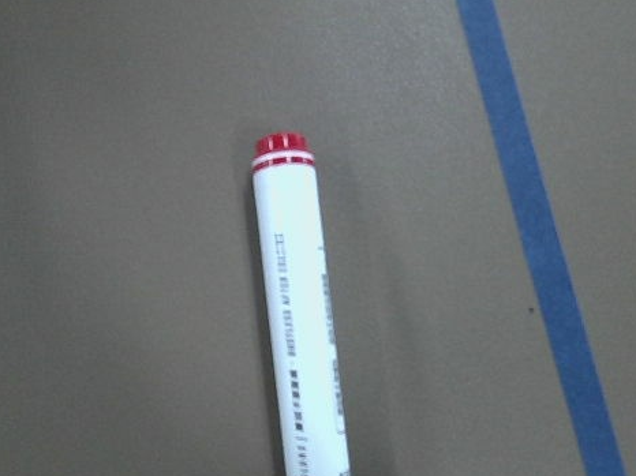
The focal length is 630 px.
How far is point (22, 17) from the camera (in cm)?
16.0
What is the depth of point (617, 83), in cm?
16.2
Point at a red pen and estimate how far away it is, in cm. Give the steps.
Location: (307, 407)
Opposite edges: (275, 384), (339, 376)
Span in pixels = sqrt((339 - 275)^2 + (384 - 376)^2) = 64 px
Actual span: about 1.4 cm
Depth = focal length * actual span / span in pixels = 630 * 1.4 / 64 = 13.8 cm
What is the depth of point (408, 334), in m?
0.15
